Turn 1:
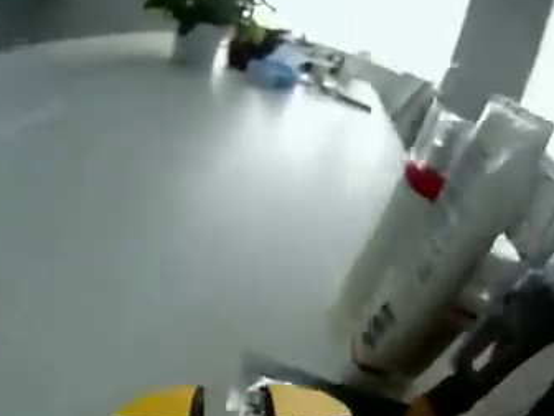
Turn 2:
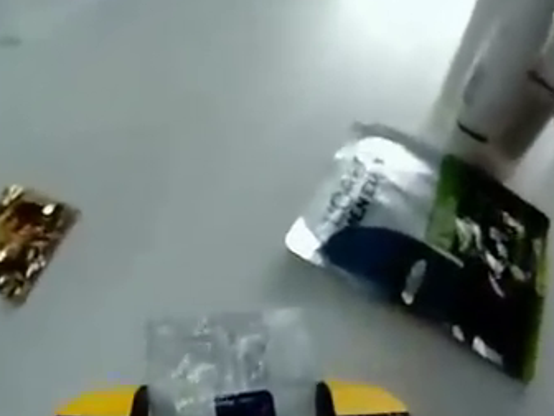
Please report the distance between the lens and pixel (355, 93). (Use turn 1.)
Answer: Depth: 1.22 m.
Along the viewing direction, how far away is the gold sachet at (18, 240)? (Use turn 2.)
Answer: It's 0.16 m away.
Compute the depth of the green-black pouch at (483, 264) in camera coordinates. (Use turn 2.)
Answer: 0.17 m, roughly.
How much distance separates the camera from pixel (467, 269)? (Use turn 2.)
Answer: Around 0.17 m.
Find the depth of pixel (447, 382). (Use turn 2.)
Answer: Around 0.14 m.
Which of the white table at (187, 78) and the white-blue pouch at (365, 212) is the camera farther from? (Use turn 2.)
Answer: It's the white table.
